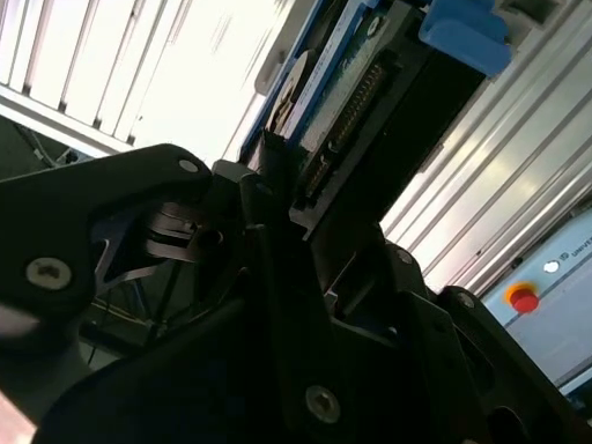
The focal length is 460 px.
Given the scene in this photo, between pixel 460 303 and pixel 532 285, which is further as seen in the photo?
pixel 532 285

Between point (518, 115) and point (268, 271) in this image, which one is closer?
point (268, 271)

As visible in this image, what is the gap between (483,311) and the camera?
4.71 inches

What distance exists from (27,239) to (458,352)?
8.0 cm

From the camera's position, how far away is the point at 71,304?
0.215ft

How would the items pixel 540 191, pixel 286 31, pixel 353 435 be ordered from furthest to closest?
pixel 540 191
pixel 286 31
pixel 353 435

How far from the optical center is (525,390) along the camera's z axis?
0.326 ft

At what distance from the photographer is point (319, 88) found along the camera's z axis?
0.149 meters

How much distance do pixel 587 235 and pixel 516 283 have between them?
0.310 feet

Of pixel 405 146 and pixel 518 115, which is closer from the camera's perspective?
pixel 405 146

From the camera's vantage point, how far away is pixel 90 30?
17.54 inches

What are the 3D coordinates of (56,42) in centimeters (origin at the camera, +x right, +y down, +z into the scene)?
(-24.5, -18.4, 45.2)

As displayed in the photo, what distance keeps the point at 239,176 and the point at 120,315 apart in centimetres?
173.2

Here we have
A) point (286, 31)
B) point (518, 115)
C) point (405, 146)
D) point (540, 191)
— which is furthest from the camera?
point (540, 191)

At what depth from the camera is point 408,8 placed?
102 mm

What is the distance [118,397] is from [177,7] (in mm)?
448

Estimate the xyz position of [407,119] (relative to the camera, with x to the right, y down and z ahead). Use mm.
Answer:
(26, -24, 108)

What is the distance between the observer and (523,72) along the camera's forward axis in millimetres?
463

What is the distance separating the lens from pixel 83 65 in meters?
0.464

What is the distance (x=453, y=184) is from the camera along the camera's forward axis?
1.755 feet

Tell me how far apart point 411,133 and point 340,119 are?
0.060 feet

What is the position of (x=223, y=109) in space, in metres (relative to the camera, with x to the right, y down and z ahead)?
(-0.078, -0.122, 0.489)

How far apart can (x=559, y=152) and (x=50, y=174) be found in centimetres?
54.6
